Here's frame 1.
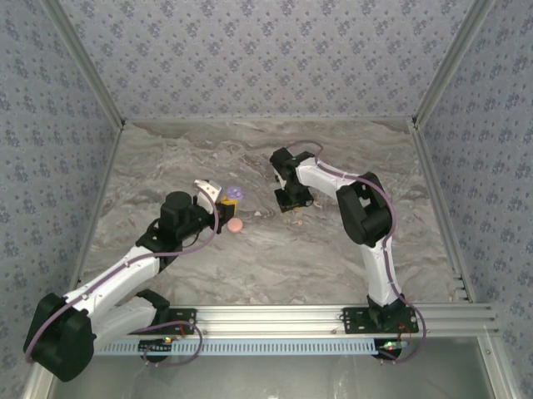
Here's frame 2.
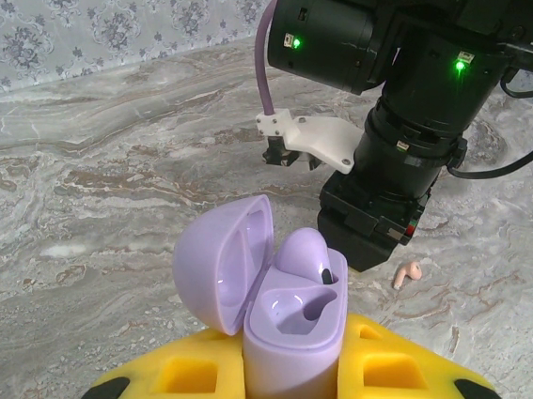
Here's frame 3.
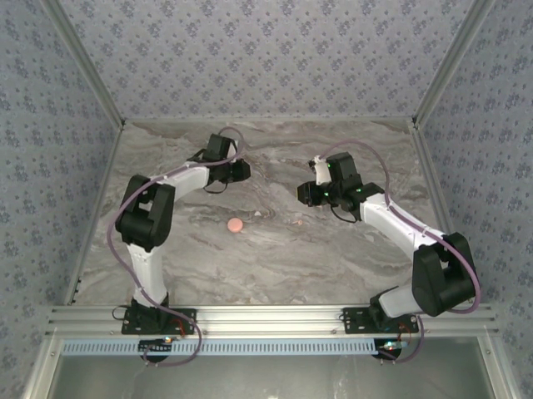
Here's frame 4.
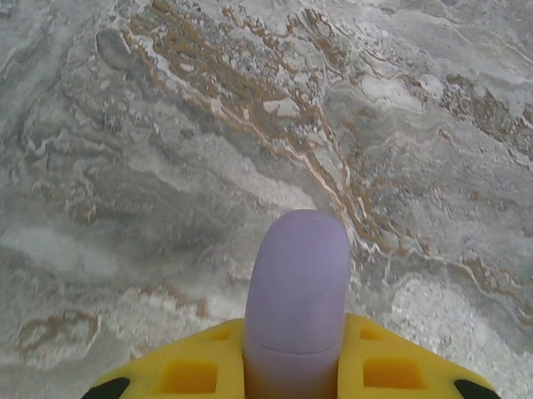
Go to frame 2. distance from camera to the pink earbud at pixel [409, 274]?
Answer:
Roughly 0.316 metres.
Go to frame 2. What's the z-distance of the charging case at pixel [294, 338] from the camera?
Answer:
Depth: 0.068 metres.
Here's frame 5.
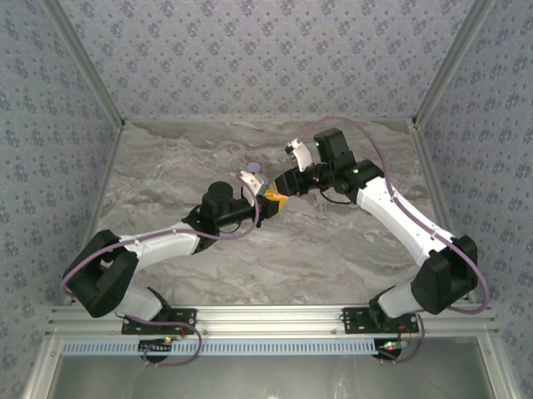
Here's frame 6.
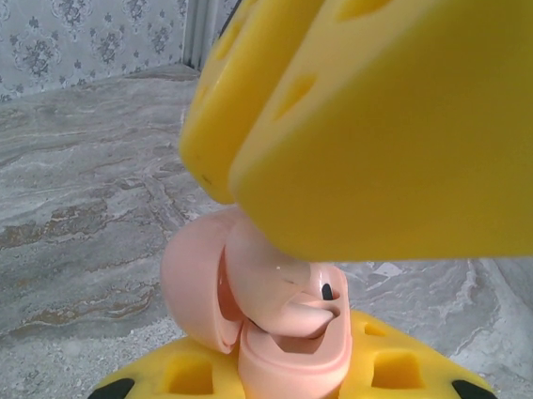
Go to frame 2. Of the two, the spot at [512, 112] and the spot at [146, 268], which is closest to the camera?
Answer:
The spot at [146, 268].
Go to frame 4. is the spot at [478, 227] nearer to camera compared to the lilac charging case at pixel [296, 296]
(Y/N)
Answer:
N
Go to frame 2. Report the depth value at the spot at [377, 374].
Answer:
Roughly 0.068 metres from the viewpoint.
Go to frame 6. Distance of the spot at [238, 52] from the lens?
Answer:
Close to 0.065 metres.
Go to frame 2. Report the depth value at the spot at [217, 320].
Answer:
The camera is 0.070 metres from the spot at [217, 320].
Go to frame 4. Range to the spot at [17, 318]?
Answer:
Approximately 0.113 metres.
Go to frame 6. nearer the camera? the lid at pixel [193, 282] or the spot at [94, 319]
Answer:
The lid at pixel [193, 282], I think.
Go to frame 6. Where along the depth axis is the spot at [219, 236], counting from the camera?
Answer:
0.065 metres or so.
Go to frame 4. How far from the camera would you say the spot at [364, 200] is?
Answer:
0.168 metres from the camera.
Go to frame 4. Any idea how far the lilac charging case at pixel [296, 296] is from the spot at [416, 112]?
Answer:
I'd say 0.152 metres.
